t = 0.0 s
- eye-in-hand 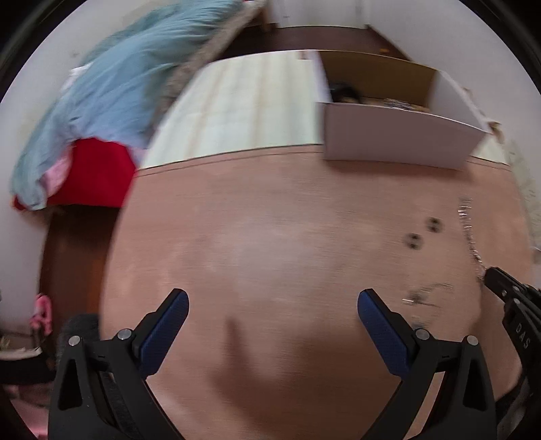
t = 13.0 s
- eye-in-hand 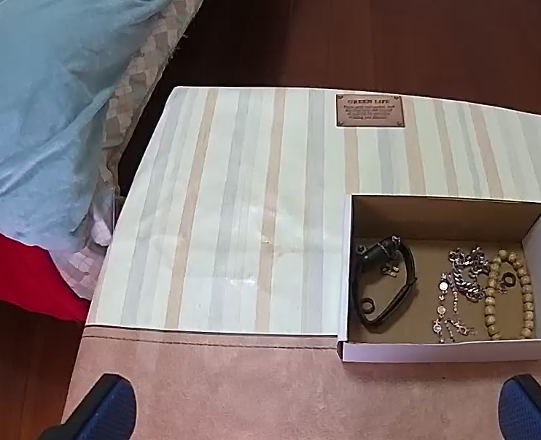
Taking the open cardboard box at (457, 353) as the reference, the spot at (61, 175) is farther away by 12 centimeters.
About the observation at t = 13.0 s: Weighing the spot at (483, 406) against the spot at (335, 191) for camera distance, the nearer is the spot at (483, 406).
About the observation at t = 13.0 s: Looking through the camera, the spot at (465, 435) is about 30 centimeters away.
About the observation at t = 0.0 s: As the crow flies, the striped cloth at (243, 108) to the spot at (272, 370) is 29 centimeters.
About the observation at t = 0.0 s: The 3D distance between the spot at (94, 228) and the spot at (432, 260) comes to 129 centimeters.
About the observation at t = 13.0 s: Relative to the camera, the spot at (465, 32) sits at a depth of 120 centimeters.
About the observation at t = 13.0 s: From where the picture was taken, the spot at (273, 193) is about 44 centimeters away.
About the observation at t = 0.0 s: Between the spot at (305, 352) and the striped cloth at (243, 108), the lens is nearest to the spot at (305, 352).
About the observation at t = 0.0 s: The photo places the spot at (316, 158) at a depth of 19 centimeters.
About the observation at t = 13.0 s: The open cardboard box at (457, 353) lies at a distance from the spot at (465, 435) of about 7 centimeters.
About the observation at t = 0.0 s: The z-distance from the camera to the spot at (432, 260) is 14 centimeters.
